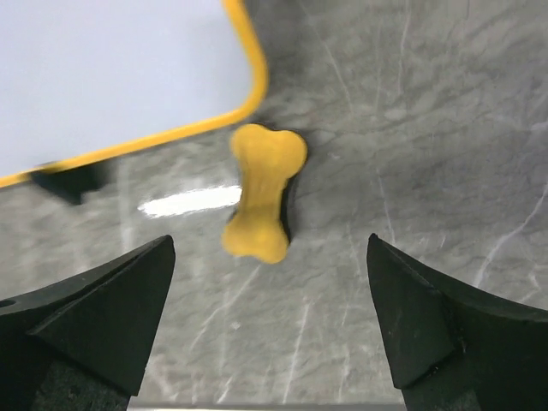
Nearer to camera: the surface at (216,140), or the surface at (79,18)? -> the surface at (79,18)
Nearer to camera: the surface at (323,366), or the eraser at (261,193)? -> the eraser at (261,193)
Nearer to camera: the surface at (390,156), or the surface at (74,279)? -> the surface at (74,279)
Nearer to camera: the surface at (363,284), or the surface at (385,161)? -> the surface at (385,161)
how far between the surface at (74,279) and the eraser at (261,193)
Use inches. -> 3.8 inches
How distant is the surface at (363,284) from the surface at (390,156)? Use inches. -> 3.1 inches
